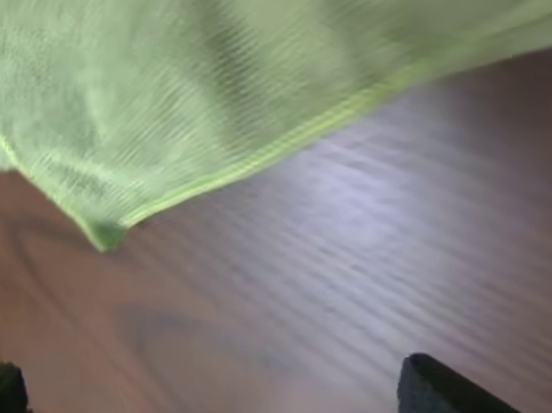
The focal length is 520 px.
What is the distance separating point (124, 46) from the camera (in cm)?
15.1

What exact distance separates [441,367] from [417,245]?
0.058 meters

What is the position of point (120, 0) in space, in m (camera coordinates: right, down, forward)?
(-0.046, -0.060, 0.146)

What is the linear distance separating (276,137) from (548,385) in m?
0.092

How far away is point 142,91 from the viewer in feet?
0.502

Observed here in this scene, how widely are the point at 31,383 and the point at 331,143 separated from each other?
289 millimetres

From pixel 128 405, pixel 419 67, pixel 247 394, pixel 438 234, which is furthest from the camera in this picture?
pixel 128 405

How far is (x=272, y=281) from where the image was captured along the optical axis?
17.6cm

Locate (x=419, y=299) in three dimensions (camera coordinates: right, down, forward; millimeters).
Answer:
(39, 26, 149)

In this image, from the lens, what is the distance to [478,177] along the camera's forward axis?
0.423ft

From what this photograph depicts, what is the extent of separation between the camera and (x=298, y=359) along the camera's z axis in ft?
0.598

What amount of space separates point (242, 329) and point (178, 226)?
0.045 m

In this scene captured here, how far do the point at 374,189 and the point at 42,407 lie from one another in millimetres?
299

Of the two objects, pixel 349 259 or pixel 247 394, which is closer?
pixel 349 259

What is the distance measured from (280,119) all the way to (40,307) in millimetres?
214

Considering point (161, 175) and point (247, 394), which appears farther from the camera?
point (247, 394)

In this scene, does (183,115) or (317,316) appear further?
(317,316)

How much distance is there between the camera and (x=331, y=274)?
162mm

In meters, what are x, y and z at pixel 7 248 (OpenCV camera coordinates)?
(-0.154, 0.024, 0.277)

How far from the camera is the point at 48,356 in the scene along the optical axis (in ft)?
0.975

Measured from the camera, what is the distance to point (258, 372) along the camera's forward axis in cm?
19.6

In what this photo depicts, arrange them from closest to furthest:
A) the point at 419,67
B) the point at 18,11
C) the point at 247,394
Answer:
the point at 419,67 < the point at 18,11 < the point at 247,394

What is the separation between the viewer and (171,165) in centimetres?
16.2
